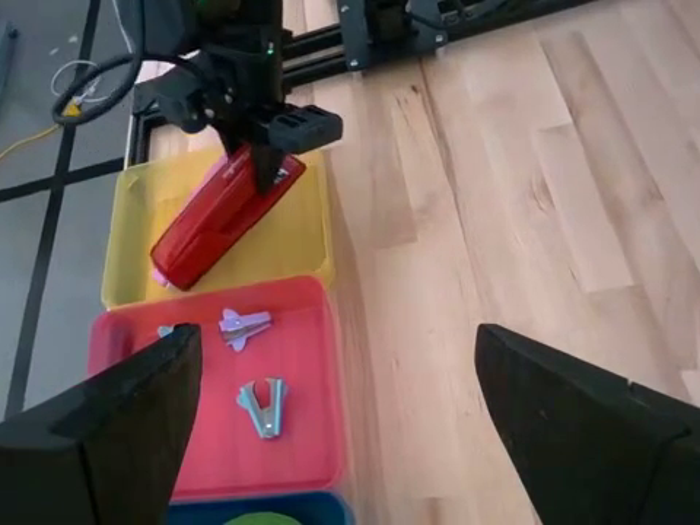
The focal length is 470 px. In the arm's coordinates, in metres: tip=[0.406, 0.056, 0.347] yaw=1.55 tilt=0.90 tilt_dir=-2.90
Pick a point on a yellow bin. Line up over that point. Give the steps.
Yellow bin: pixel (283, 250)
Spot straight below the gripper: (444, 481)
Offset right in the picture: about -0.143 m
Offset up in the picture: about 0.246 m
Picture right, in the arm's axes = (cos(yaw), sin(yaw)) = (cos(1.55), sin(1.55)) = (0.021, 1.000)
Picture up, in the arm's axes = (-sin(yaw), cos(yaw)) = (-1.000, 0.021)
Move = offset right * picture right + offset up * picture up = -0.143 * (0.021, 1.000) + 0.246 * (-1.000, 0.021) = (-0.249, -0.138) m
Target = tip + move = (0.406, 0.056) + (-0.249, -0.138) = (0.157, -0.082) m
Length of the move = sqrt((-0.249)^2 + (-0.138)^2) = 0.285 m
Already lined up (within 0.02 m)? 0.285 >= 0.02, so no
